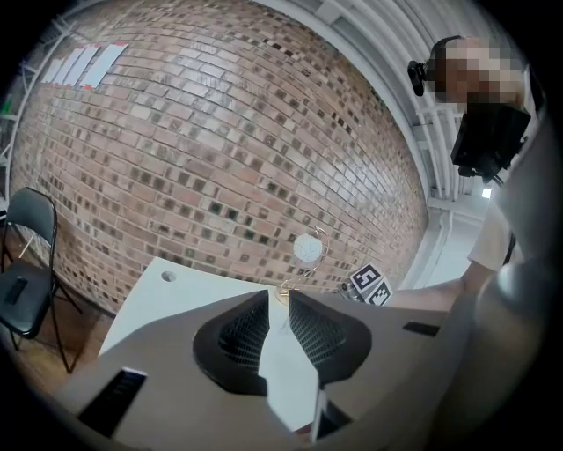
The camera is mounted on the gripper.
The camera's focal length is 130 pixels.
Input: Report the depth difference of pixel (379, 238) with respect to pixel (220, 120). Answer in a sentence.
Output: Depth-wise, pixel (379, 238) exceeds pixel (220, 120) by 25.2 inches.
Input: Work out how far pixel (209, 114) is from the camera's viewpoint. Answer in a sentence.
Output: Pixel (209, 114) sits 16.5 inches from the camera.
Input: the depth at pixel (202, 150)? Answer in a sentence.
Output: In camera coordinates, pixel (202, 150) has a depth of 17.9 inches.
